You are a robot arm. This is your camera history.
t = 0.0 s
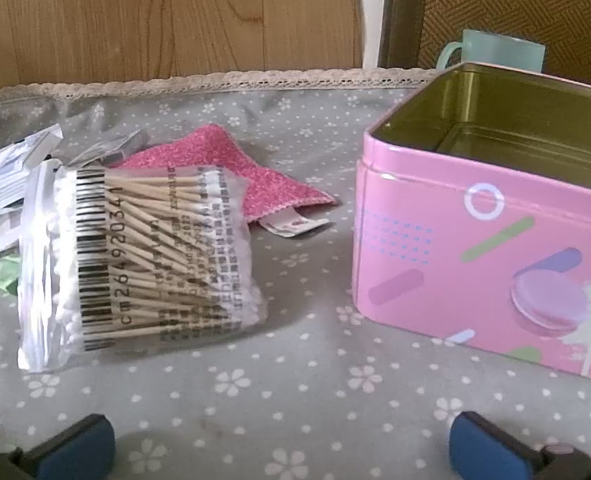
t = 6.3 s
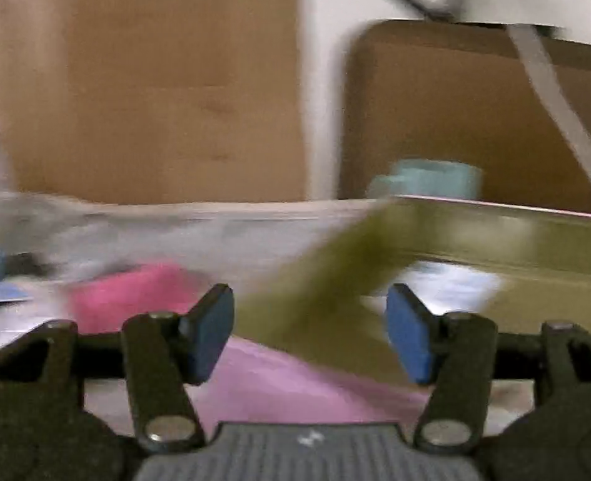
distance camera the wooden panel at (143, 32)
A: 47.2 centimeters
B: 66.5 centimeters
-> A
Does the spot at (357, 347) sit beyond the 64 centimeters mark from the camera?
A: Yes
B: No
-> B
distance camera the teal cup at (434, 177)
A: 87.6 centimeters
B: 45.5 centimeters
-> B
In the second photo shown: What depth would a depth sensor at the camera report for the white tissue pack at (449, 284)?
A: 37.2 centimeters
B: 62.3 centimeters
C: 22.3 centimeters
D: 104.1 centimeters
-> A
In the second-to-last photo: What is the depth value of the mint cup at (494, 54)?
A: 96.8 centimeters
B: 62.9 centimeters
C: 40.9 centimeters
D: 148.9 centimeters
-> C
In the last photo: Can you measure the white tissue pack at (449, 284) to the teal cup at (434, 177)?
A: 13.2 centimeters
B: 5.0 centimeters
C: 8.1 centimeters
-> A
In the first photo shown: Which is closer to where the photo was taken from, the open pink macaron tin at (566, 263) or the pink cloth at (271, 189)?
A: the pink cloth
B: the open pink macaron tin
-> B
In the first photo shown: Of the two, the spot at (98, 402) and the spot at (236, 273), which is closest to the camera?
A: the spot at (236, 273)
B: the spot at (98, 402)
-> B
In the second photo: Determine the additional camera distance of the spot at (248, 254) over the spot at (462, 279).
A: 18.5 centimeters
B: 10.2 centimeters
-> B
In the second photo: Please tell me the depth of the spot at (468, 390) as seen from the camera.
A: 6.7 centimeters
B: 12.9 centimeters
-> A
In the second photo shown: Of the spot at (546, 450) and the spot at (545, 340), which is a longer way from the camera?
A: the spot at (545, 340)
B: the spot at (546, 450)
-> A
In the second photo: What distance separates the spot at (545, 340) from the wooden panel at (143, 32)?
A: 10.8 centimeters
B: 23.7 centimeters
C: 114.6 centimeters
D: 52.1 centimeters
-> D
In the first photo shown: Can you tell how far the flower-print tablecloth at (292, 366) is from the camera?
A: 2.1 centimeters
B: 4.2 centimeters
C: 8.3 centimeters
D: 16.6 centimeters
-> D
